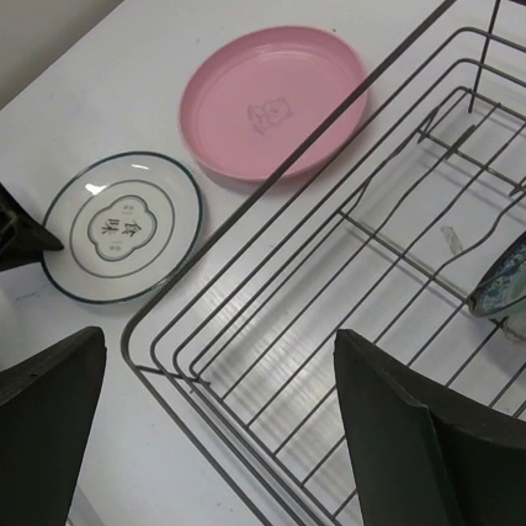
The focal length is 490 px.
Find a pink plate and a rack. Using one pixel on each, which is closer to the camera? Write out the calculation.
Pink plate: pixel (267, 89), depth ≈ 52.6 cm
Rack: pixel (494, 121), depth ≈ 45.1 cm
Comparison: 45.1 < 52.6
Closer: rack
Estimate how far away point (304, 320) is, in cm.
42.4
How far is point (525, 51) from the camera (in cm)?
44.5
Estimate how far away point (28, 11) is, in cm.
60.8
